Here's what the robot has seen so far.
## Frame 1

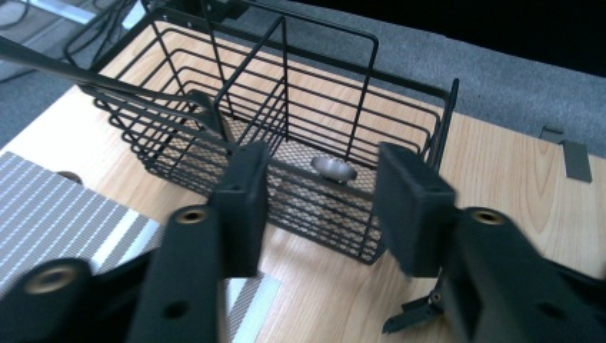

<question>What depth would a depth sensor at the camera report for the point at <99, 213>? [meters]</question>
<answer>Roughly 0.271 m</answer>
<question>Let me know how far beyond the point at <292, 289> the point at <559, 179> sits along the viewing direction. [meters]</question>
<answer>Roughly 0.053 m</answer>
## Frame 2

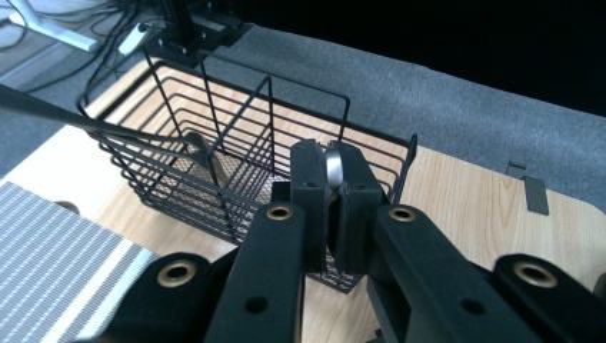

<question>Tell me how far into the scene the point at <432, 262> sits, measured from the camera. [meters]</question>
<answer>Roughly 0.060 m</answer>
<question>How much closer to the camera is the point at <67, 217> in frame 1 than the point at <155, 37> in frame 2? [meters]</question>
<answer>1.085 m</answer>
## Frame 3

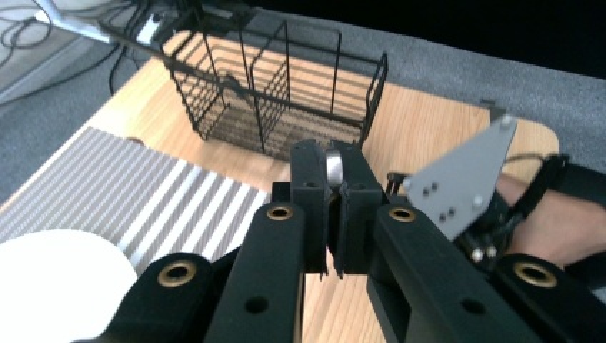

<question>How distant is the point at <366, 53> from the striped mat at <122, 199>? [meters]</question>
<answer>Roughly 1.420 m</answer>
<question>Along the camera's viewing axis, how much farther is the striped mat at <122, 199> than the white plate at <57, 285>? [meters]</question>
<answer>Roughly 0.062 m</answer>
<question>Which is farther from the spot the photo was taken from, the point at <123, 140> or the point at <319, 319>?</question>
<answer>The point at <123, 140></answer>
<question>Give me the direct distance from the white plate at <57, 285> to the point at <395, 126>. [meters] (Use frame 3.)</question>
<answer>Roughly 0.420 m</answer>
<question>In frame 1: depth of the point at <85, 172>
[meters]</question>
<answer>Roughly 0.293 m</answer>
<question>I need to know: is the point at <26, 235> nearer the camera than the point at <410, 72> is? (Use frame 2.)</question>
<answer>Yep</answer>
